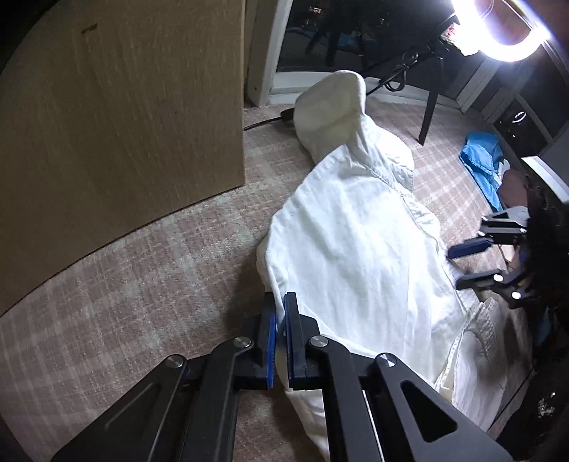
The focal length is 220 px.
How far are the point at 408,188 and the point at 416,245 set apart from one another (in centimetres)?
6.5

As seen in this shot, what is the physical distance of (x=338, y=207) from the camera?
0.158m

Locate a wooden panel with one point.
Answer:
[124,106]

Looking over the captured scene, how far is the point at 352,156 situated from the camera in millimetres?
170

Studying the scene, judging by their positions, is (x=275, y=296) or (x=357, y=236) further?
(x=357, y=236)

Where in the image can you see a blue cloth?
[479, 156]

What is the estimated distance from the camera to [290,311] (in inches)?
3.65

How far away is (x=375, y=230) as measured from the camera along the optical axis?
15.9cm

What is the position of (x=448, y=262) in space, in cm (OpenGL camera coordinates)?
(17.0, -2.4, -17.3)

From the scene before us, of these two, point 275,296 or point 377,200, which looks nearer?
point 275,296

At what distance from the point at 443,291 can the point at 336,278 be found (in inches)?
4.57

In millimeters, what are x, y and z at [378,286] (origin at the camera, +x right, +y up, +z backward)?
(70, -34, -143)

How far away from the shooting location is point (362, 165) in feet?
0.560

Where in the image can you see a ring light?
[504,32]

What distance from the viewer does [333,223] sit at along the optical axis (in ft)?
0.498

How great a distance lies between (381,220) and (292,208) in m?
0.074

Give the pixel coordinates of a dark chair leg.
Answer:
(429, 113)

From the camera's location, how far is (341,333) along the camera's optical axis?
0.129 m

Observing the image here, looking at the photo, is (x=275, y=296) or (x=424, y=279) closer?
(x=275, y=296)

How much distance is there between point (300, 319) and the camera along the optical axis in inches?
3.47

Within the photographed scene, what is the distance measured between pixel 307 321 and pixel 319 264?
2.34 inches
